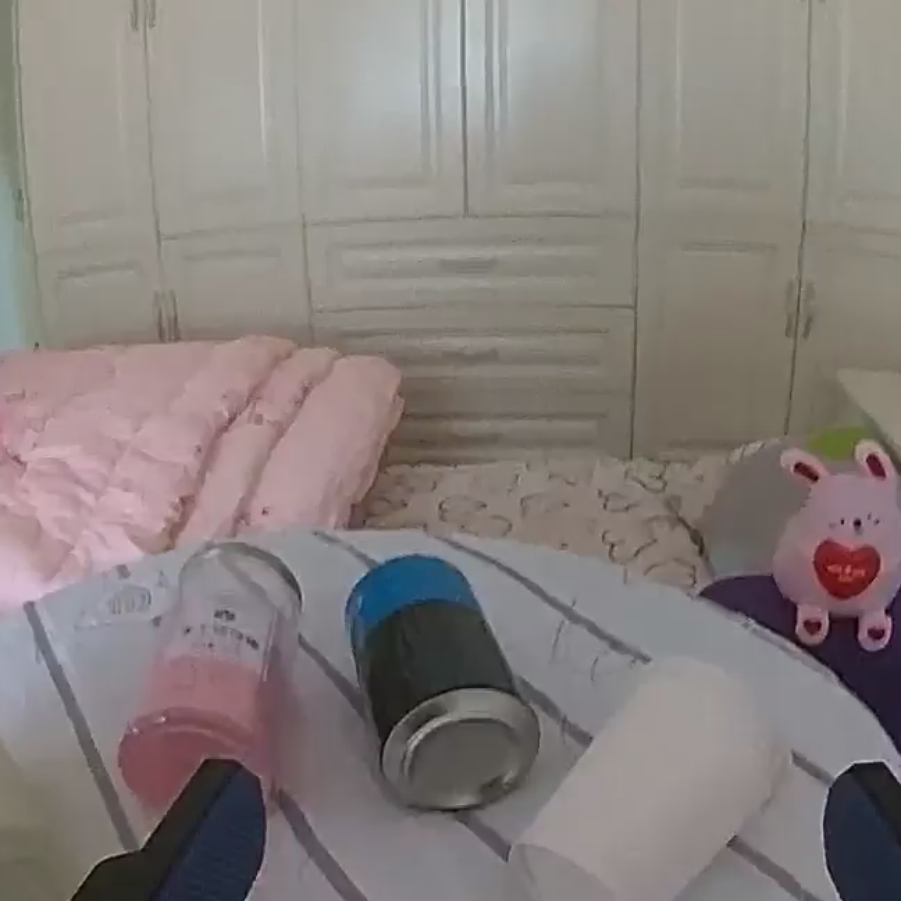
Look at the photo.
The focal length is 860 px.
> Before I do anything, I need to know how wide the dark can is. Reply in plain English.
The breadth of the dark can is about 0.058 meters.
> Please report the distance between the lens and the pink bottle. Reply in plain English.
The range from the camera to the pink bottle is 0.354 meters.
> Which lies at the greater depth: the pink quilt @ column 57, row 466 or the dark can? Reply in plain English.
From the camera's viewpoint, the farther of the pink quilt and the dark can is the pink quilt.
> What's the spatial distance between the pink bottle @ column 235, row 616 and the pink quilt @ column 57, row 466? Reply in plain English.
The segment joining the pink bottle @ column 235, row 616 and the pink quilt @ column 57, row 466 has a length of 0.907 meters.
